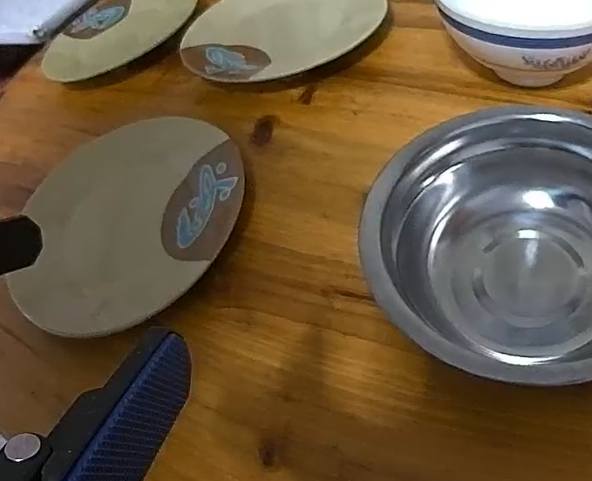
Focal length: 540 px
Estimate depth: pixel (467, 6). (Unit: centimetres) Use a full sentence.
In this image, the depth of pixel (467, 6) is roughly 26.2 cm.

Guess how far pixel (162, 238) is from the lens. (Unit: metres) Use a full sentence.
Seen from the camera, pixel (162, 238) lies at a depth of 0.272 m.

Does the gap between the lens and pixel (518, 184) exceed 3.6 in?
yes

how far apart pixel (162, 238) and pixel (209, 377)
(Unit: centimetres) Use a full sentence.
From pixel (162, 238) to pixel (209, 377) it is 8.3 cm.

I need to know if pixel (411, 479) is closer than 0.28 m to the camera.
yes

